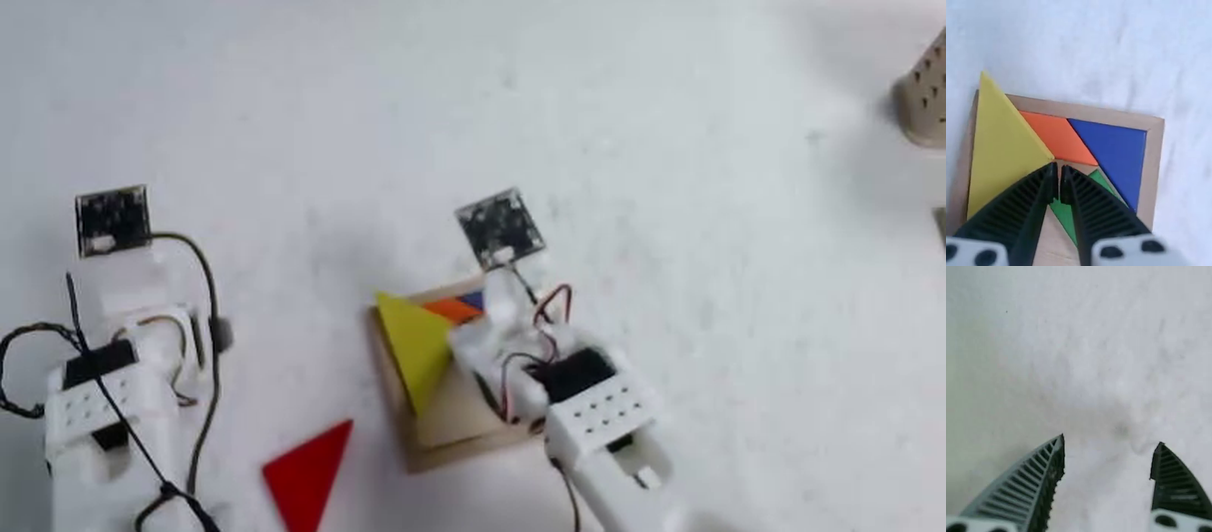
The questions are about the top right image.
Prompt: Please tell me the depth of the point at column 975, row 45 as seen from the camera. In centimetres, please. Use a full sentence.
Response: The z-distance from the camera to the point at column 975, row 45 is 17.3 centimetres.

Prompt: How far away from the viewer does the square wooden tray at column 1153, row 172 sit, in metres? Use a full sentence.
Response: From the viewpoint of this photo, the square wooden tray at column 1153, row 172 is 0.156 metres away.

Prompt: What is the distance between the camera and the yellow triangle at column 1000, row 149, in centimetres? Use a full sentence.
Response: From the viewpoint of this photo, the yellow triangle at column 1000, row 149 is 15.2 centimetres away.

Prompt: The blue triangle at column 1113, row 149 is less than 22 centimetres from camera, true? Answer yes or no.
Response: Yes

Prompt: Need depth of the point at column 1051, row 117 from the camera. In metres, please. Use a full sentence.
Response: Seen from the camera, the point at column 1051, row 117 lies at a depth of 0.158 metres.

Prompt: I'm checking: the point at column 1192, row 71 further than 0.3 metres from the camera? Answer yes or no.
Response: No

